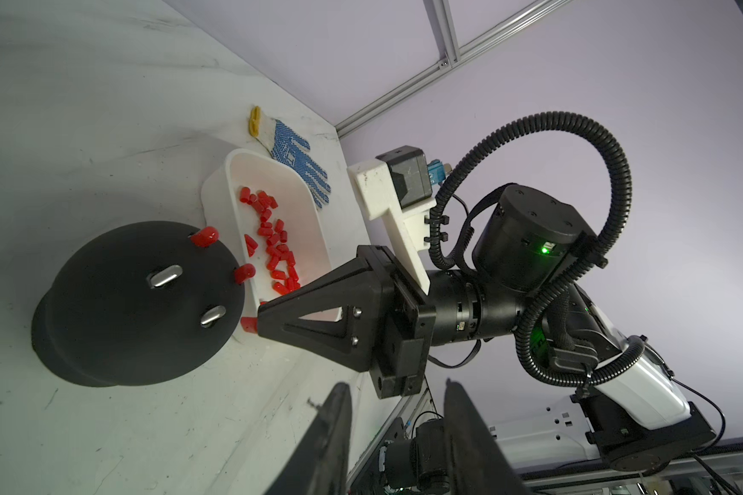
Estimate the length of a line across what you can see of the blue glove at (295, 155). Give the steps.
Actual size ≈ 16.6 cm
Edges: (275, 132), (329, 193)
Size in the image = sqrt((329 - 275)^2 + (193 - 132)^2) = 81 px
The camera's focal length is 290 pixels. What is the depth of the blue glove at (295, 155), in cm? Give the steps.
Depth = focal length * actual size / size in the image = 290 * 16.6 / 81 = 59.4 cm
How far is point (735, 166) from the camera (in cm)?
60.0
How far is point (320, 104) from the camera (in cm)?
79.0
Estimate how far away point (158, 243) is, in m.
0.203
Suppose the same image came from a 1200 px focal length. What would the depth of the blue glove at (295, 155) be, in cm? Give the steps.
Depth = focal length * actual size / size in the image = 1200 * 16.6 / 81 = 245.9 cm
